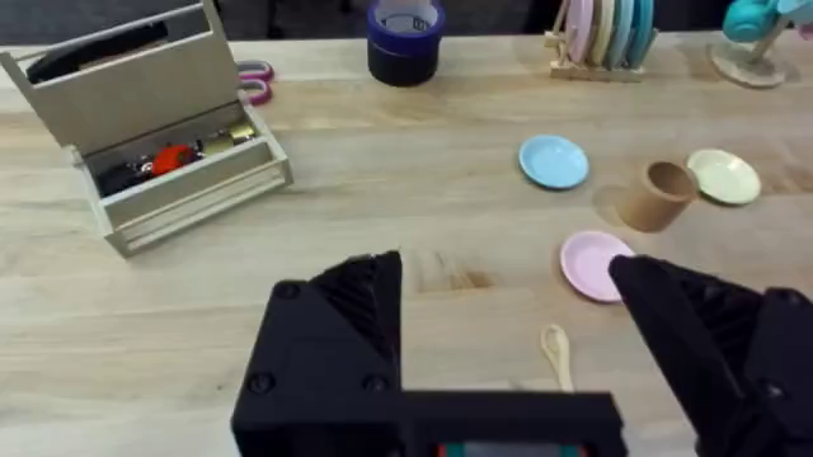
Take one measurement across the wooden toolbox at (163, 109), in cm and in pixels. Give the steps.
Real span ≈ 18.3 cm
Opposite edges: (69, 155), (236, 75)
Span in the image = √((236 − 69)² + (155 − 75)²) = 185 px
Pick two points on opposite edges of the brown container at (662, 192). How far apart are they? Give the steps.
Real span ≈ 5.6 cm
Opposite edges: (636, 176), (676, 215)
Span in the image = √((676 − 636)² + (215 − 176)²) = 56 px
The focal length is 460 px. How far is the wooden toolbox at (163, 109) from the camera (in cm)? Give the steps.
Distance from the camera = focal length × real span / span in the image = 460 × 18.3 / 185 = 45.5 cm
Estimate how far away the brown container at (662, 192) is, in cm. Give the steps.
Distance from the camera = focal length × real span / span in the image = 460 × 5.6 / 56 = 46.0 cm
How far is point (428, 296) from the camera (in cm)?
44.7
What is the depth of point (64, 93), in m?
0.426
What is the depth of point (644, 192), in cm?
46.3
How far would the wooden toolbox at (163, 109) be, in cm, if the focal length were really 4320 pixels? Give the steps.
Distance from the camera = focal length × real span / span in the image = 4320 × 18.3 / 185 = 427.3 cm
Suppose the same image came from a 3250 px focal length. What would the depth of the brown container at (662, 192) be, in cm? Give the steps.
Distance from the camera = focal length × real span / span in the image = 3250 × 5.6 / 56 = 325.0 cm
